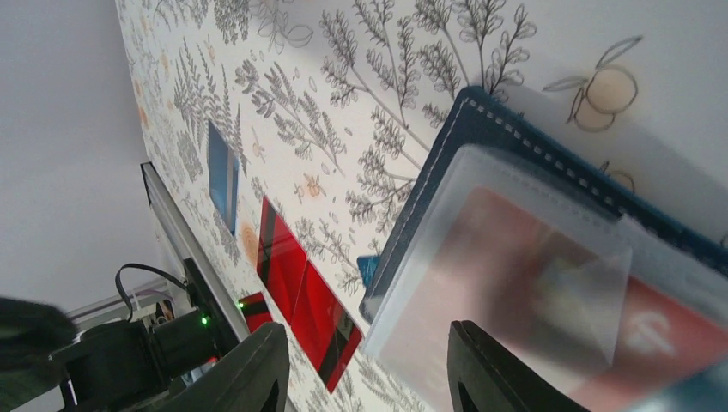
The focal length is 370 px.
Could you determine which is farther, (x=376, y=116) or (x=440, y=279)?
(x=376, y=116)

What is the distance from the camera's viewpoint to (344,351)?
206 millimetres

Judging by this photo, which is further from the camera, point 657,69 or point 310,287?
point 310,287

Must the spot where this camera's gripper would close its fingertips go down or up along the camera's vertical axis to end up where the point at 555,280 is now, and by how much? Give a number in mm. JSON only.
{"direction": "up", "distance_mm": 19}

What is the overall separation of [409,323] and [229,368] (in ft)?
0.204

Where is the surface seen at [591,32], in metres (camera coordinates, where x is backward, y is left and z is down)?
(-0.075, -0.046, -0.036)

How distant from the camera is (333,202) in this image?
0.564ft

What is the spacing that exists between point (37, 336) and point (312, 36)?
13.4 centimetres

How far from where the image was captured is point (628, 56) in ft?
0.233

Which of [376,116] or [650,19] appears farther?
[376,116]

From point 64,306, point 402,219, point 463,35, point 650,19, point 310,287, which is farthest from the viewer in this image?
point 64,306

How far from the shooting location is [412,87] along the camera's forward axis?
0.379 ft

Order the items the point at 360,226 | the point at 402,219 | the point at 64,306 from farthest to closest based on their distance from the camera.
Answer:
the point at 64,306 > the point at 360,226 > the point at 402,219

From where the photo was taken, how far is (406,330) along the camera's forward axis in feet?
0.386

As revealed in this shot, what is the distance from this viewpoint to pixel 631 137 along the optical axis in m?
0.075

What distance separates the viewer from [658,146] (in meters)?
0.072

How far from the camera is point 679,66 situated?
6.6 cm

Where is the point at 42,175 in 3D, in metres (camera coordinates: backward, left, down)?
(-0.509, 0.451, -0.047)

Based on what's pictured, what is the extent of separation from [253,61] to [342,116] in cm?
8.0

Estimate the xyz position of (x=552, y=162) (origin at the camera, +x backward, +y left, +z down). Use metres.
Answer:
(-0.080, -0.041, -0.010)

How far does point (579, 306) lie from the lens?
78mm

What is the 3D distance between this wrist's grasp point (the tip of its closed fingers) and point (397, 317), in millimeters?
25

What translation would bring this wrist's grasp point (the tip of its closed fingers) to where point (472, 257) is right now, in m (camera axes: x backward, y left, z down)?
(0.005, -0.024, -0.022)

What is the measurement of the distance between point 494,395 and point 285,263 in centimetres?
18.8

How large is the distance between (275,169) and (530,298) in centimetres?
16.1

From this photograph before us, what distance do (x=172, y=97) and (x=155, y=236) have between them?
1.414 ft

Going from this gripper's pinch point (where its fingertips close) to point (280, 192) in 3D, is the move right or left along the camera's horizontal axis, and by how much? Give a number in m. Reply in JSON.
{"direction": "left", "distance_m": 0.051}
